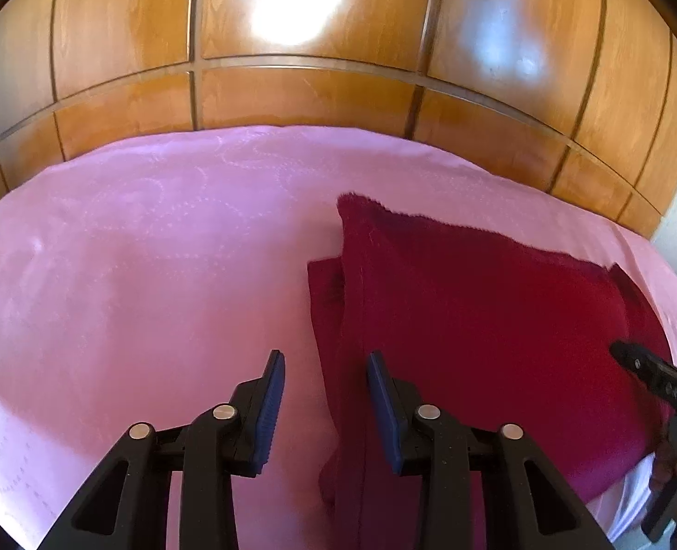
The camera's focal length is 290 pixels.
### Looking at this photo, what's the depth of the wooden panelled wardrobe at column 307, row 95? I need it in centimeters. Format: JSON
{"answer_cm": 42.5}

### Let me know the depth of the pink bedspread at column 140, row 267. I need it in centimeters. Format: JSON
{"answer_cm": 19.1}

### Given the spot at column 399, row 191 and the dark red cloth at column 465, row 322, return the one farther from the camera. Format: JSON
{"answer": "spot at column 399, row 191"}

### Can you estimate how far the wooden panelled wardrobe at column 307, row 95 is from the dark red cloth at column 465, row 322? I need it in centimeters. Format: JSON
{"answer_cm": 44.4}

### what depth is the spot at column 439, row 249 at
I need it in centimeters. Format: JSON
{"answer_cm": 22.2}

